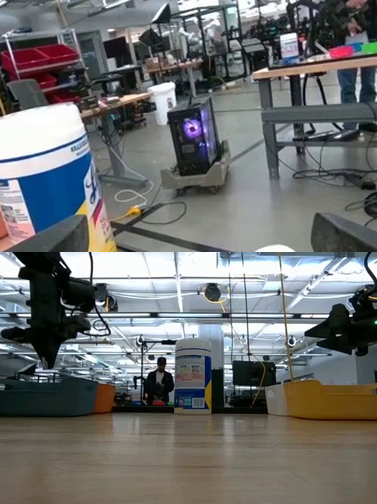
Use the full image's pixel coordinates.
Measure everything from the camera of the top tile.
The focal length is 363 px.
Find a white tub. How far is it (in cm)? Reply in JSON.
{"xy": [42, 204], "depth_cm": 33.6}
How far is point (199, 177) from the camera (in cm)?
241.2
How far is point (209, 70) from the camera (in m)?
4.392
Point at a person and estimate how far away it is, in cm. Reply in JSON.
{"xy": [359, 24], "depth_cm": 168.5}
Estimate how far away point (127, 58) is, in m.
3.720
